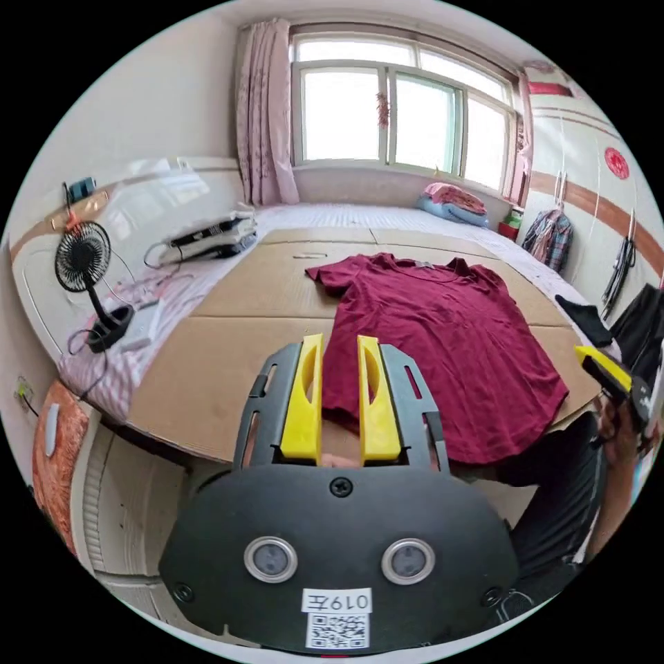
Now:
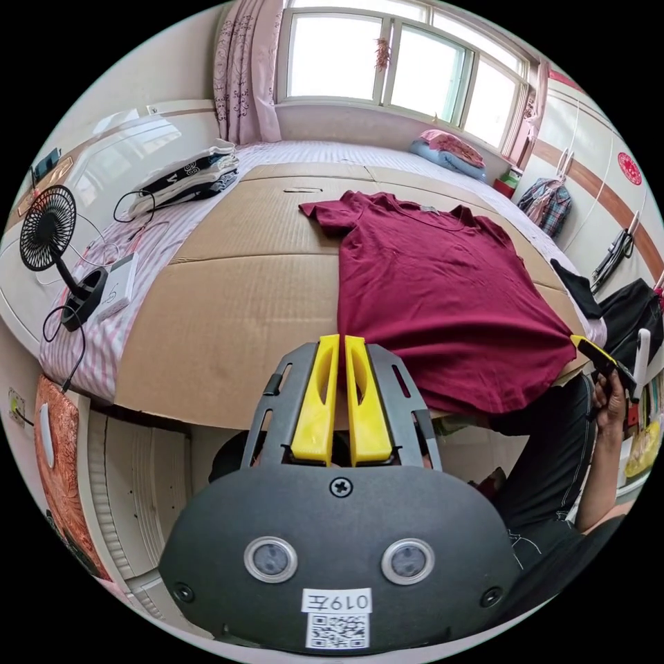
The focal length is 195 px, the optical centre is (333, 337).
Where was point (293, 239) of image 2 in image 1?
[295, 303]
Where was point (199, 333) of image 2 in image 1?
[207, 378]
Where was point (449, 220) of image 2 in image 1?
[443, 273]
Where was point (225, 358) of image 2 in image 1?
[225, 401]
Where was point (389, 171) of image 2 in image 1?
[393, 232]
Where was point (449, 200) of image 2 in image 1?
[448, 254]
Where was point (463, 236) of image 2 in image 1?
[454, 286]
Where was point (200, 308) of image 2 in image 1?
[210, 357]
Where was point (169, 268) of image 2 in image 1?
[189, 319]
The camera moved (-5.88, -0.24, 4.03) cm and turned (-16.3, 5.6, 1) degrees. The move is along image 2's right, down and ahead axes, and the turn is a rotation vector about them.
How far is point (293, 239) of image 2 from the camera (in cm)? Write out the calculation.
Same point in image 1: (295, 303)
Lens distortion: too large to triangulate
Estimated depth ≈ 40.7 cm
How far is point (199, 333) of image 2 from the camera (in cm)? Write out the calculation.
Same point in image 1: (207, 378)
Lens distortion: too large to triangulate
Estimated depth ≈ 27.2 cm
